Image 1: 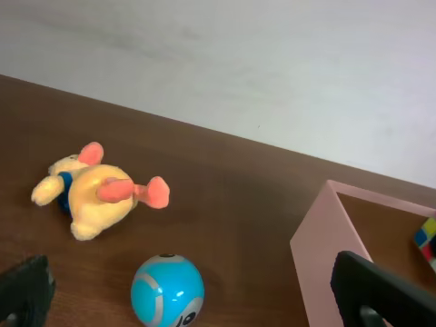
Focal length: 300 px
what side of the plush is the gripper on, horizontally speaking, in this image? Right
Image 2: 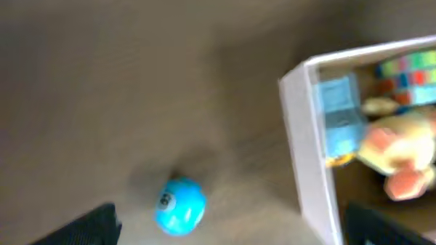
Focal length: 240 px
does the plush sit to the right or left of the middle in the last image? Right
